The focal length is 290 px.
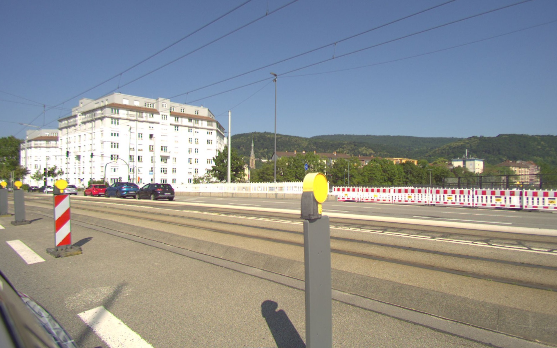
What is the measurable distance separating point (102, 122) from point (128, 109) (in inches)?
260

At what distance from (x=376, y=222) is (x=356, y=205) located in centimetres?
995

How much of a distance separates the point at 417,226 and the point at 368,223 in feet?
4.41

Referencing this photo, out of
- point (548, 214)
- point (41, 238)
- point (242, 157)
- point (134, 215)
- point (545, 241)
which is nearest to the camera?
point (545, 241)

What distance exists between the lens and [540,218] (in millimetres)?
11353

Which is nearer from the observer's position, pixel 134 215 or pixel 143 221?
pixel 143 221

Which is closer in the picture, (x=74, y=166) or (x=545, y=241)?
(x=545, y=241)

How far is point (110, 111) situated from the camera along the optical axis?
6964cm

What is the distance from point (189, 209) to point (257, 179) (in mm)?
57021

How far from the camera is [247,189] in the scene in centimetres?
2798

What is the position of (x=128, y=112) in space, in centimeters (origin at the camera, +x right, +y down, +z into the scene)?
(-3622, -1460, 7209)

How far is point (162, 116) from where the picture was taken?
77051 millimetres

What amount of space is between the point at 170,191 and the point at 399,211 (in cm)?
1689

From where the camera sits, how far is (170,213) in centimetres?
1176

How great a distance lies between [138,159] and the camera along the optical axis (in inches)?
3045

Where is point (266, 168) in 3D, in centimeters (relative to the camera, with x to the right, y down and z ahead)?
(-204, -103, 7279)

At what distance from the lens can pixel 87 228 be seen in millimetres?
9002

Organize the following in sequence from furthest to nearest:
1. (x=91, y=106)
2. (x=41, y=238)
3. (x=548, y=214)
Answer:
(x=91, y=106) → (x=548, y=214) → (x=41, y=238)

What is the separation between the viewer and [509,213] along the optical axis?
13410mm

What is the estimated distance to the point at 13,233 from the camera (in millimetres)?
8375

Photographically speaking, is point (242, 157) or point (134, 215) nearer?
point (134, 215)

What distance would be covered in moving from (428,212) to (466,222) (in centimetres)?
399

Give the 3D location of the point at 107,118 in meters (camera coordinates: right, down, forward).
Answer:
(-39.93, -12.68, 69.15)
